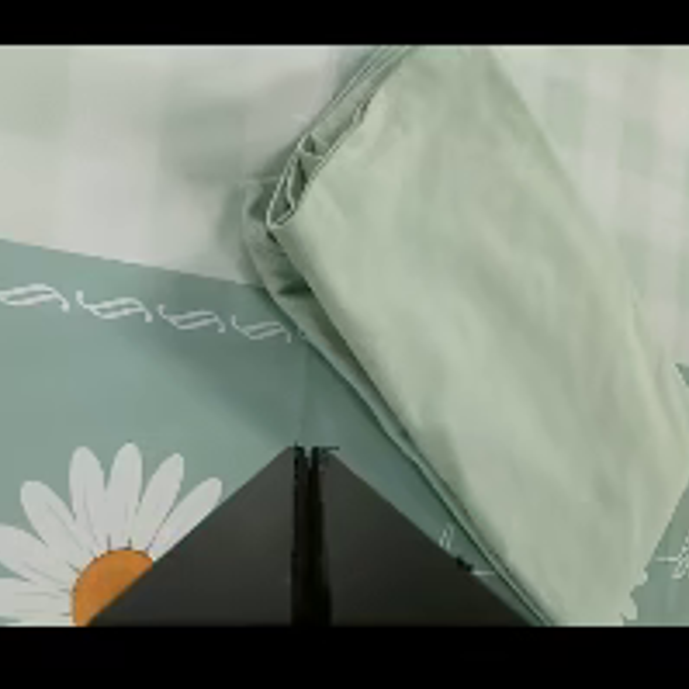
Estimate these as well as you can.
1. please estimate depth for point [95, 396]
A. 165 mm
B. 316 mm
B.
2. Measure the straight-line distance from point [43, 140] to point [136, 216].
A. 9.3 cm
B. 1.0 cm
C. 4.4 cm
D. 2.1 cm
C.
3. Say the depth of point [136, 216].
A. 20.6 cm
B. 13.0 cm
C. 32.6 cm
C.
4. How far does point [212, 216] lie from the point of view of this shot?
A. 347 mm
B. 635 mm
A.
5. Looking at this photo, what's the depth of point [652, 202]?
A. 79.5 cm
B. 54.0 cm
B.
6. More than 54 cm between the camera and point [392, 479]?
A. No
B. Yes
A.
